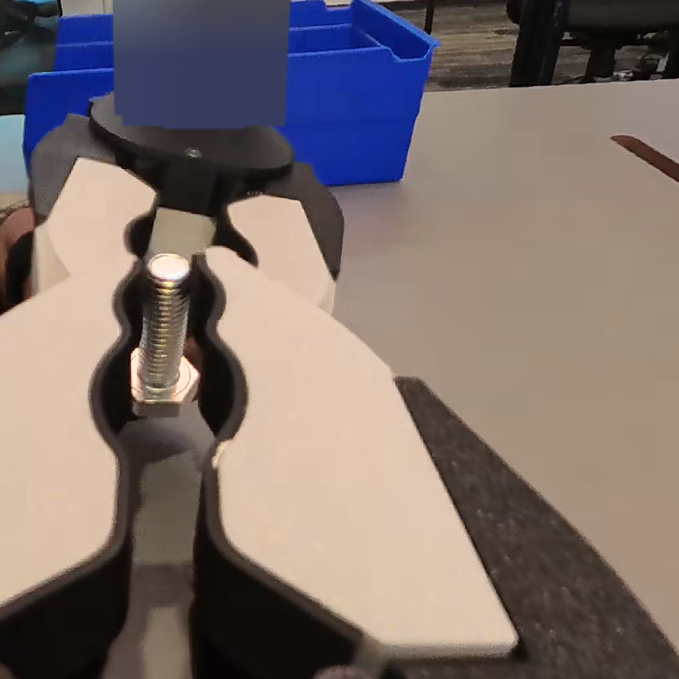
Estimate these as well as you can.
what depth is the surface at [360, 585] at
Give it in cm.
7.2 cm
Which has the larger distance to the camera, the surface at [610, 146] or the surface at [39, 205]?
the surface at [610, 146]
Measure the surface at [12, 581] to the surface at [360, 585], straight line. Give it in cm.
3.4 cm
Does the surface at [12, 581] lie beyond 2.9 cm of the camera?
yes
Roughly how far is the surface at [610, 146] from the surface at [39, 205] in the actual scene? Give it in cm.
56.1 cm
